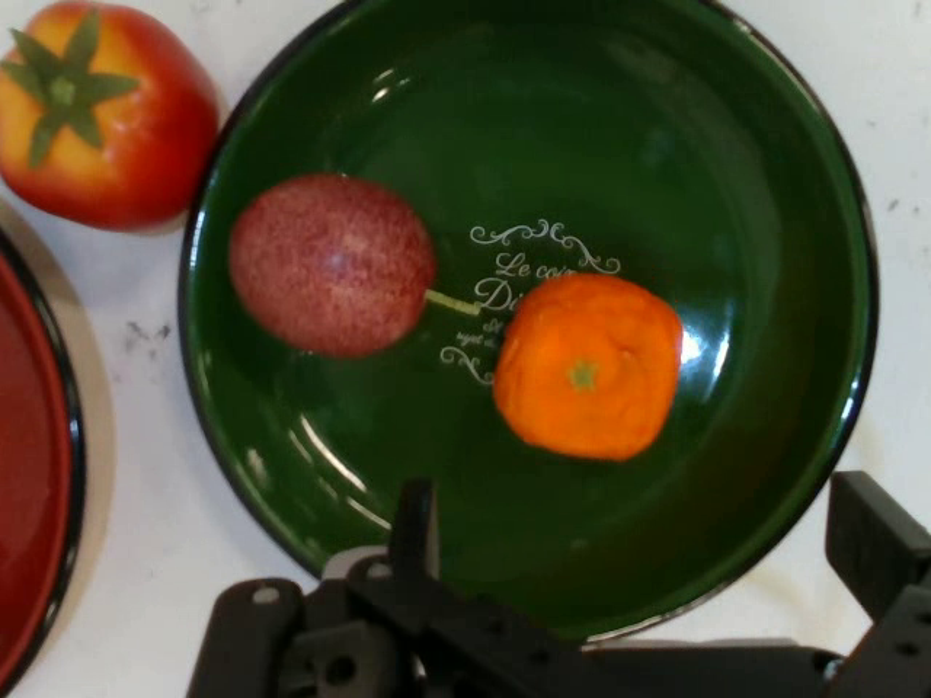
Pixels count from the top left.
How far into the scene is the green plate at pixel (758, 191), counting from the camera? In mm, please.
301

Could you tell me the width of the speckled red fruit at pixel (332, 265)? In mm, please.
64

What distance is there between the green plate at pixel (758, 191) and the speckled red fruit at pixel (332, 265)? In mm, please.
147

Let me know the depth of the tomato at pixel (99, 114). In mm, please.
274

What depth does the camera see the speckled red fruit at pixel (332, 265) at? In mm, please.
267

